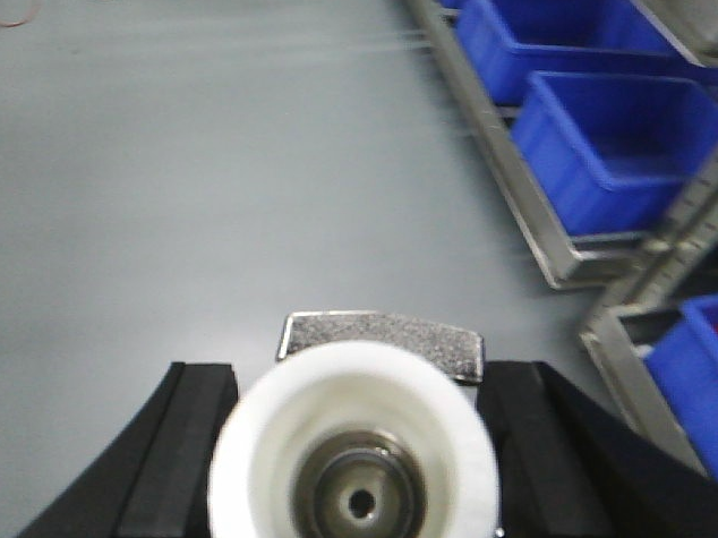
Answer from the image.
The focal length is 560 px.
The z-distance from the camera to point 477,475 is 0.098 m.
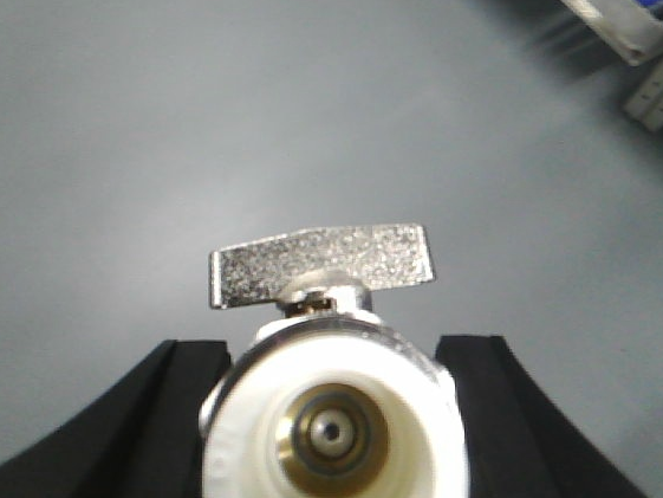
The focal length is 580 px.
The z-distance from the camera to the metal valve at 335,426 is 0.096 m.
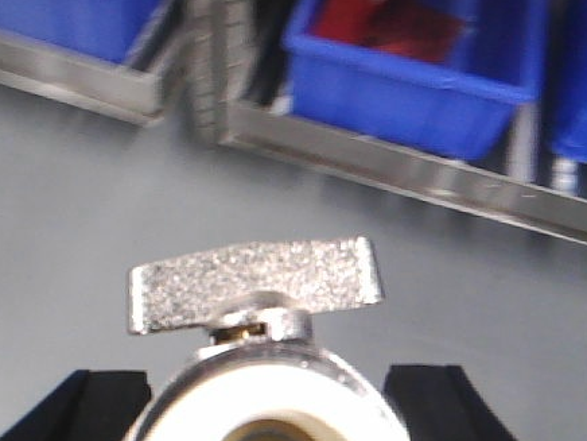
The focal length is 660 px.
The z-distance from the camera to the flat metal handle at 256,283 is 0.122 m.
